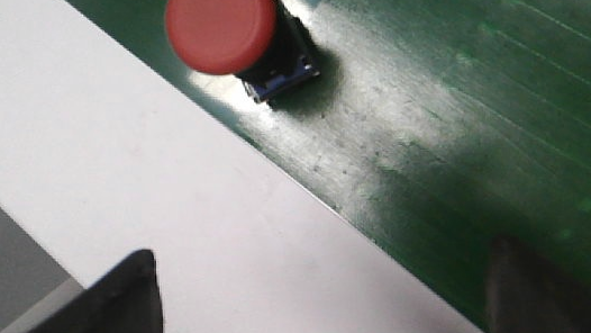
### From the tips of the fingers, how far forward along the approach axis is the red button @ column 223, row 6?
about 57 millimeters

### What's the planar correction from the current tool axis to the red button @ column 223, row 6?
left by 28 millimeters, then up by 51 millimeters

